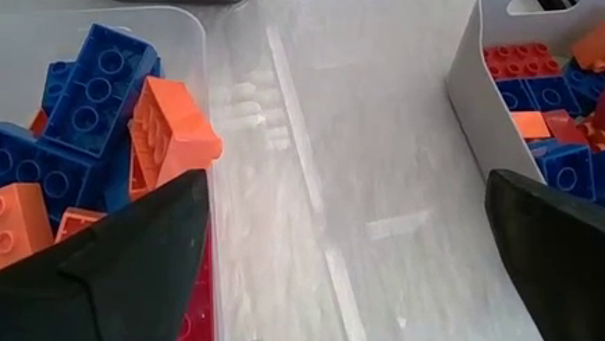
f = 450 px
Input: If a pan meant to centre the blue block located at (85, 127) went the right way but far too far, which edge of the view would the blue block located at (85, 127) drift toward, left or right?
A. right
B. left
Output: A
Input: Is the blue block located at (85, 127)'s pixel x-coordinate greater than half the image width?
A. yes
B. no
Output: B
